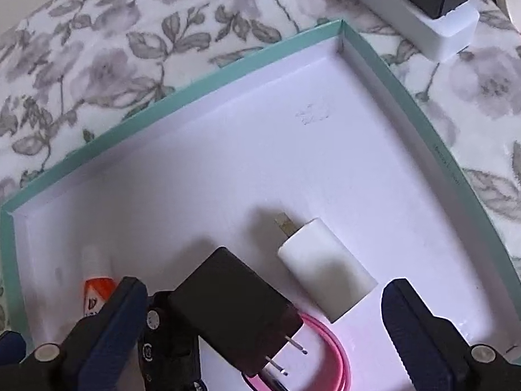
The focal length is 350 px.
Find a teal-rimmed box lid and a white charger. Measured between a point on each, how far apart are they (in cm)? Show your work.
Teal-rimmed box lid: pixel (404, 103), depth: about 19.0 cm
White charger: pixel (327, 269), depth: about 14.7 cm
Difference in the image plane: about 10.0 cm
Depth difference = 19.0 - 14.7 = 4.3 cm
Straight-line distance = sqrt(difference in the image plane^2 + depth difference^2) = sqrt(10.0^2 + 4.3^2) = 10.9 cm
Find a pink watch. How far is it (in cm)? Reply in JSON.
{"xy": [315, 377], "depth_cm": 16.8}
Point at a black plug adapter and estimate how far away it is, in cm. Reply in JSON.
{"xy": [235, 311], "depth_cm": 14.8}
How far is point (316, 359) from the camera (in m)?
0.172
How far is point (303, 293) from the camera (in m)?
0.185
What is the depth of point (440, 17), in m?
0.196
